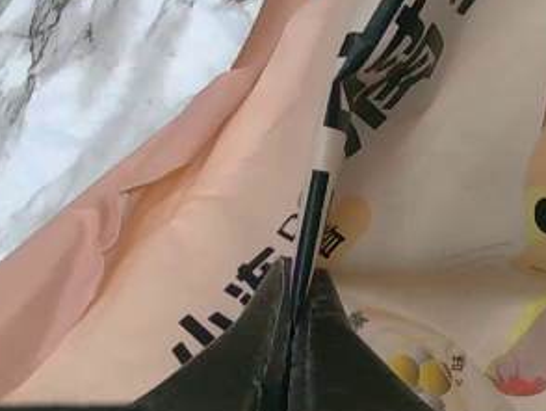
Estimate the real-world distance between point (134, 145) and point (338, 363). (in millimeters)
210 millimeters.
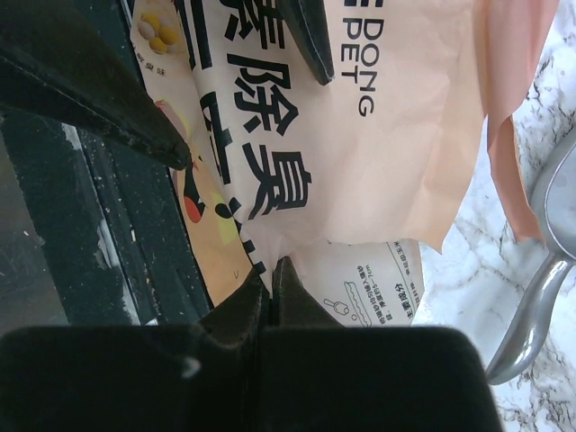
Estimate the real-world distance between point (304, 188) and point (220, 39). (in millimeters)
49 millimeters.
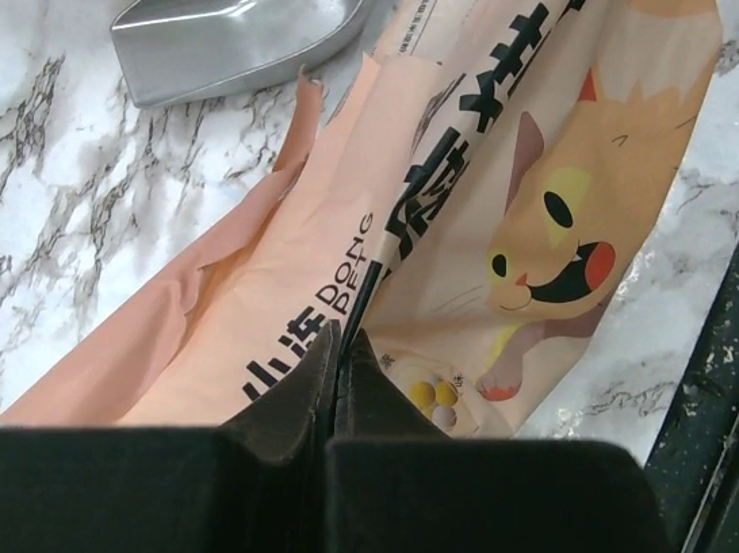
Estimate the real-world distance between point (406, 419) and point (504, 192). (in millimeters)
80 millimeters.
